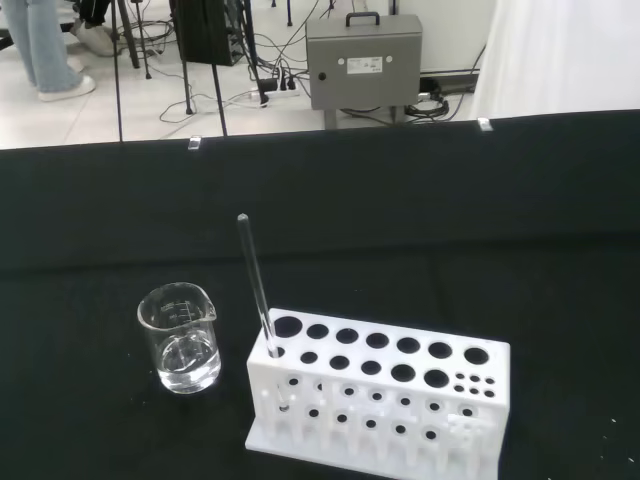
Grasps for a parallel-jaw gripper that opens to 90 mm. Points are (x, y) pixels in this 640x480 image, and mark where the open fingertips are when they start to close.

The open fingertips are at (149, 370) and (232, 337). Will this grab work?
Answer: No

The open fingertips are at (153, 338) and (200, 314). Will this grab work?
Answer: No

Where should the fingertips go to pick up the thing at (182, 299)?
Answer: [[133, 339], [223, 313]]

